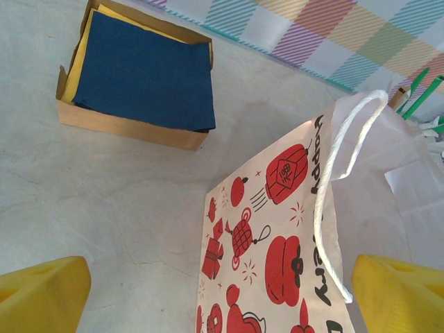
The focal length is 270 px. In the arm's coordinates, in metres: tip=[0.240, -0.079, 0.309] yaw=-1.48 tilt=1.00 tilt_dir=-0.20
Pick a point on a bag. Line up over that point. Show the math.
Bag: at (277, 242)
Spot straight below the gripper: (119, 298)
Error right in the picture ≈ 0.109 m
Error up in the picture ≈ 0.041 m
Picture right, in the arm's axes = (cos(yaw), sin(yaw)) = (cos(-1.48), sin(-1.48)) = (0.091, -0.996)
Picture up, in the arm's axes = (-sin(yaw), cos(yaw)) = (0.996, 0.091)
Move = error right × picture right + error up × picture up = 0.109 × (0.091, -0.996) + 0.041 × (0.996, 0.091) = (0.051, -0.105) m
Goal = tip + move = (0.240, -0.079) + (0.051, -0.105) = (0.291, -0.184) m
Distance to move = √(0.051² + (-0.105)²) = 0.117 m
Lined up already (within 0.02 m)? 0.117 ≥ 0.02, so no
